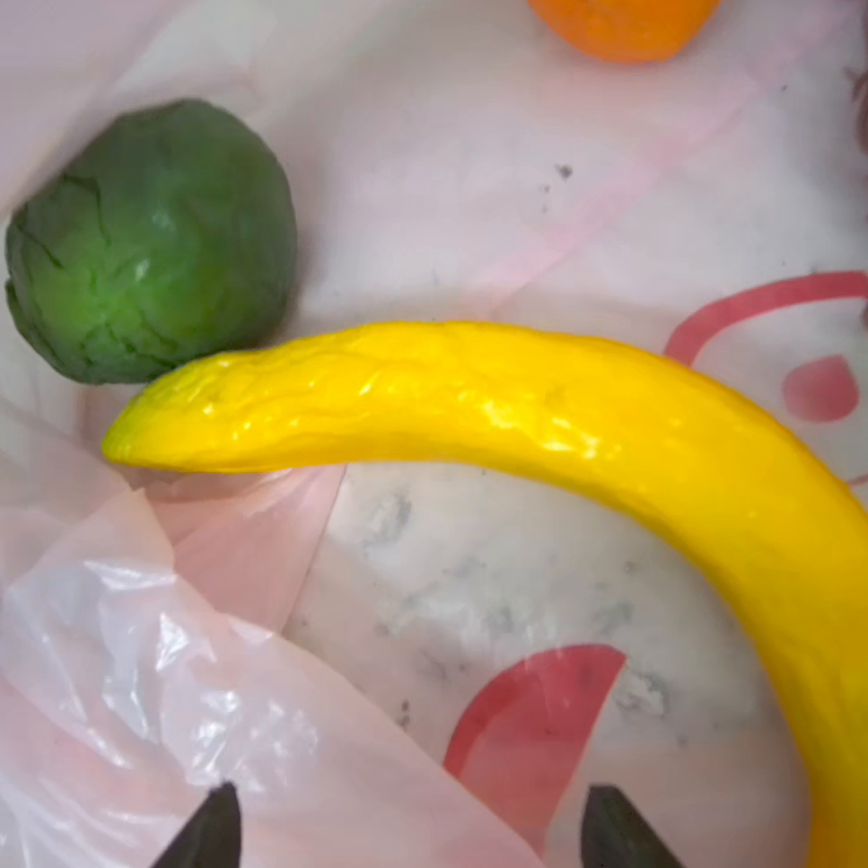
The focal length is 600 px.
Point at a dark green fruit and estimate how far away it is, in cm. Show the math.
Location: (152, 249)
Opposite edges: (7, 292), (290, 196)
Span in the image = √((290 − 7)² + (292 − 196)²) = 299 px
True span ≈ 6.6 cm
Distance from the camera = focal length × true span ÷ span in the image = 600 × 6.6 ÷ 299 = 13.2 cm
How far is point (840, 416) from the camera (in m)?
0.122
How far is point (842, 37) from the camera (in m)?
0.131
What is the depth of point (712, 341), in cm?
13.1
